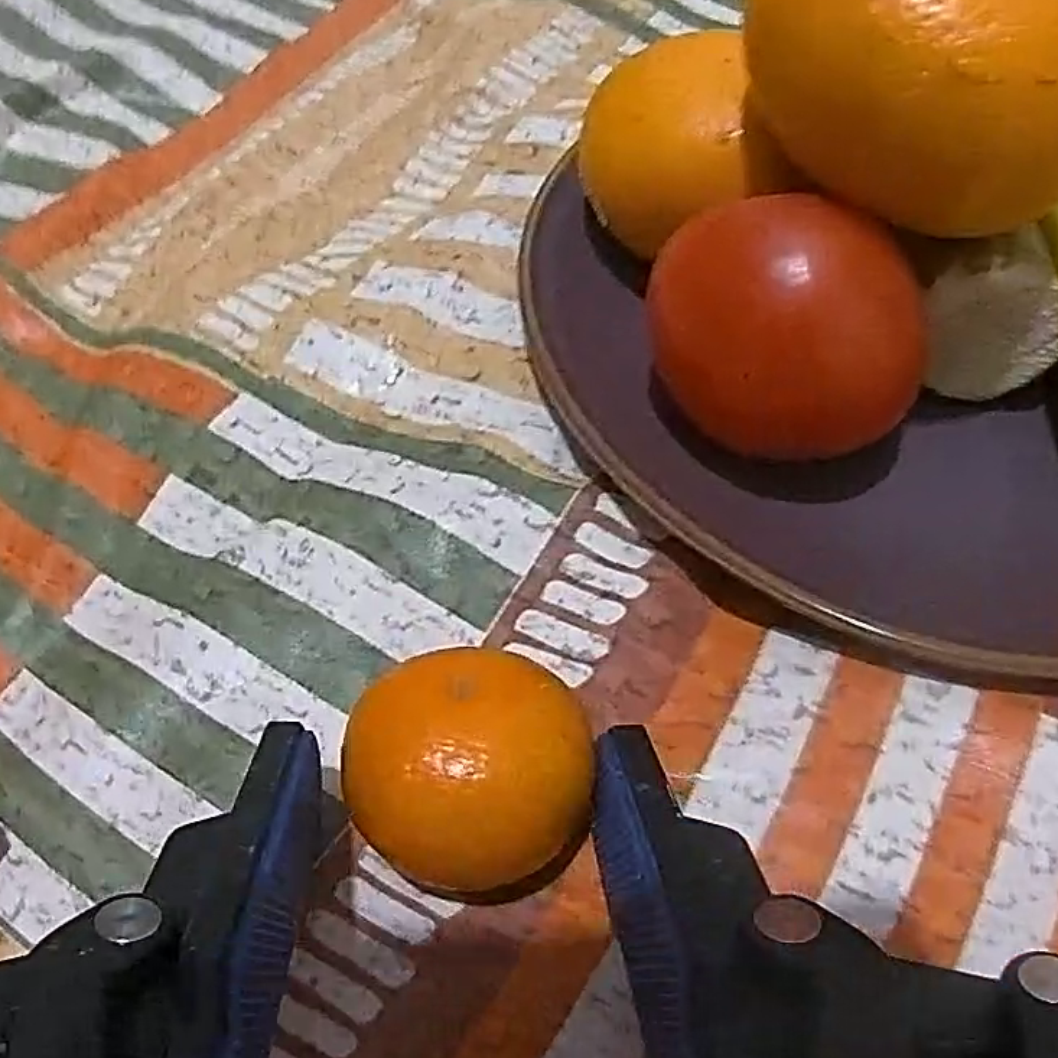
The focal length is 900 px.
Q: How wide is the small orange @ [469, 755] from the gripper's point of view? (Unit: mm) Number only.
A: 32
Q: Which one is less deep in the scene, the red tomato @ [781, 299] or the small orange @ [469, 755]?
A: small orange
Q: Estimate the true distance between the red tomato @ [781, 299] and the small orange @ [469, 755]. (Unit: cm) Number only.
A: 8.3
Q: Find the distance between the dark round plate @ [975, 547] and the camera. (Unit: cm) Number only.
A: 13.7
